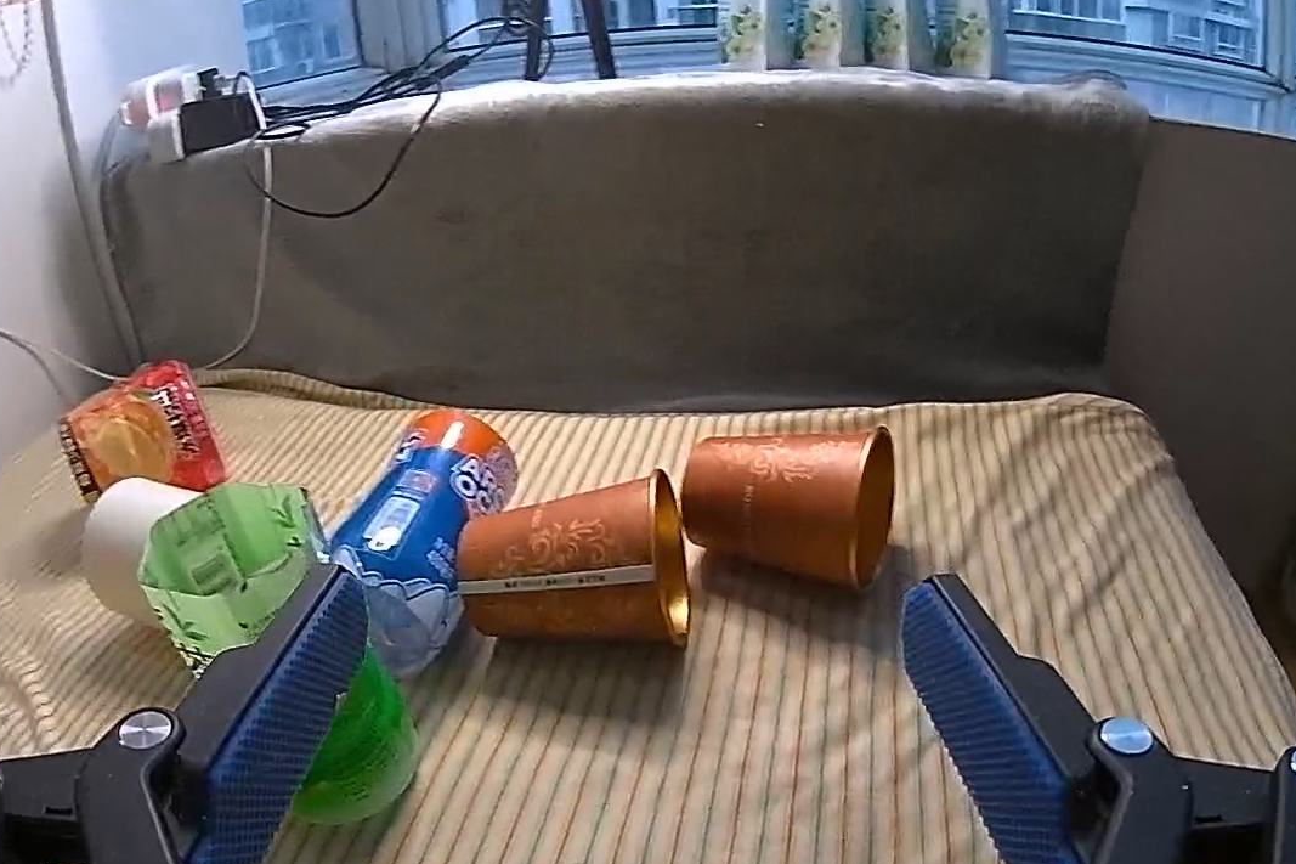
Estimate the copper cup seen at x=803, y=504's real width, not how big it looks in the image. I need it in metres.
About 0.058 metres across.
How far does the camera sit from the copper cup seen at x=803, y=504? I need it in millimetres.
The camera is 295 millimetres from the copper cup seen at x=803, y=504.
